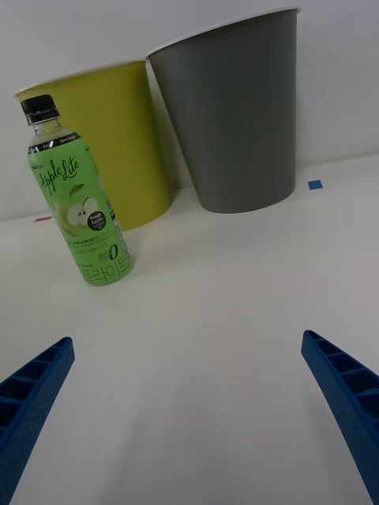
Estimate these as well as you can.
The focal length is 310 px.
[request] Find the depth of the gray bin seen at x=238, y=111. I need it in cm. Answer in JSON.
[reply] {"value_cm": 38.5}
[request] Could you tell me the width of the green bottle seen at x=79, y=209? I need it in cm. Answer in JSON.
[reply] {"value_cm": 6.0}
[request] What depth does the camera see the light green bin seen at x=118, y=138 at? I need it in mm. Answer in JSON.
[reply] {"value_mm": 441}
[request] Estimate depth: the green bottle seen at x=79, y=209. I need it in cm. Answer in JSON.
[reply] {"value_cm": 31.9}
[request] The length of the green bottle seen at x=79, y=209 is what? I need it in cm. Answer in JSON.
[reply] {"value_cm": 20.6}
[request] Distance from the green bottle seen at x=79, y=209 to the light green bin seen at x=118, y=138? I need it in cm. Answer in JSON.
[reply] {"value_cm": 17.1}
